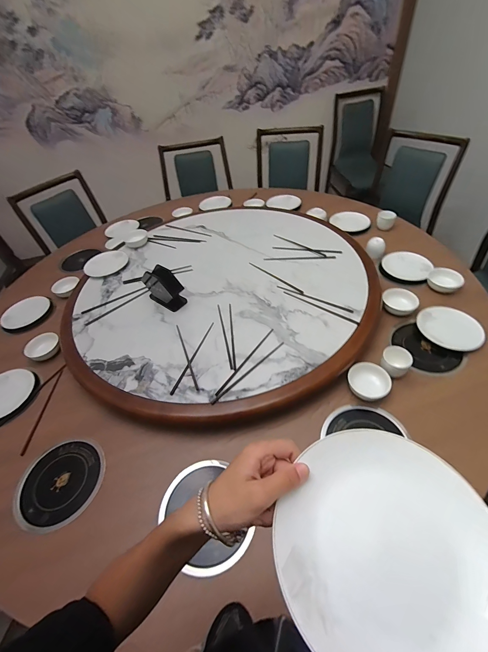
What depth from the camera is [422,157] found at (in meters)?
1.780

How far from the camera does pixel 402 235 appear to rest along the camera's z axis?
143.7 centimetres

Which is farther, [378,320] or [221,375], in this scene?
[378,320]

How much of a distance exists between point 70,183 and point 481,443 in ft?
7.816

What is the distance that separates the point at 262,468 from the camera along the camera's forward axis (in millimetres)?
288

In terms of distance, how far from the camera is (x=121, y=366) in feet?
3.018

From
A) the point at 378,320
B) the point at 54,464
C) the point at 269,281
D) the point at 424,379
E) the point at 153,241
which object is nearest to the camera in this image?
the point at 54,464

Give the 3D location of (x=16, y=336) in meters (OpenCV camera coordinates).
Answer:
(-0.885, 0.040, 1.160)

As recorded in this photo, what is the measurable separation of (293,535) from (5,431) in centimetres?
97.5

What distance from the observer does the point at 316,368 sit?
84.6cm

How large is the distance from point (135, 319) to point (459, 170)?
1921mm

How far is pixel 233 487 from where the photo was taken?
0.271 metres

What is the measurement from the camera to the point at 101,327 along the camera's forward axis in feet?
3.484

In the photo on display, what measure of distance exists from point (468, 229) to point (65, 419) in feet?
7.038

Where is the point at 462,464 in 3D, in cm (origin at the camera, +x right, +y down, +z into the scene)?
(53.2, 33.6, 72.5)

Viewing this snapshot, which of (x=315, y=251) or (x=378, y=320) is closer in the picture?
(x=378, y=320)

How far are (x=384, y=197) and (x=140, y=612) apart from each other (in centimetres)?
237.3

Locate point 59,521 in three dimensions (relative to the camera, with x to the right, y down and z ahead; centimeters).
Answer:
(-43.4, 45.9, 69.9)

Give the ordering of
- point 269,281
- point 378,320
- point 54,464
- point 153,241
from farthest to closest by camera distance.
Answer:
point 153,241
point 269,281
point 378,320
point 54,464

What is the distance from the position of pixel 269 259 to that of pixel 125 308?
614 millimetres

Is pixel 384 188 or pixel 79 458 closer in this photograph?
pixel 79 458

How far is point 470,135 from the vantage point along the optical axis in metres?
1.586

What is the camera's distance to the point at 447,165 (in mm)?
1705
